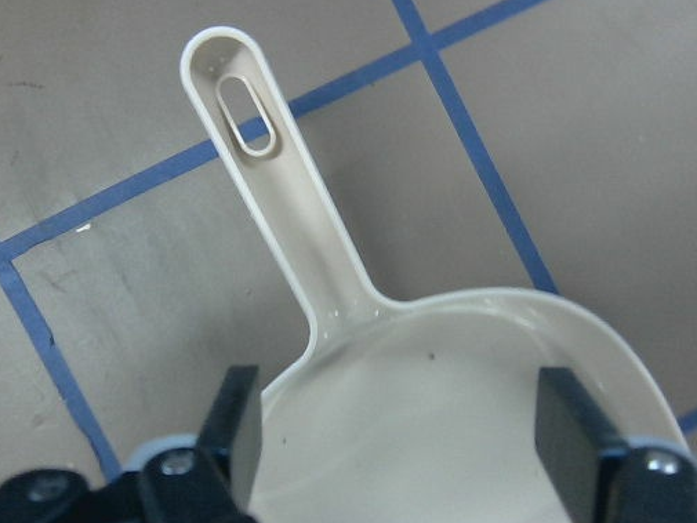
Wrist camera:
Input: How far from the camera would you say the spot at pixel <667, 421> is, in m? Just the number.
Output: 0.300
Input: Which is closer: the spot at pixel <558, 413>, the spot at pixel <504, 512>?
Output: spot at pixel <558, 413>
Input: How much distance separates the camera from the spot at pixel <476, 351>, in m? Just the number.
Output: 0.294
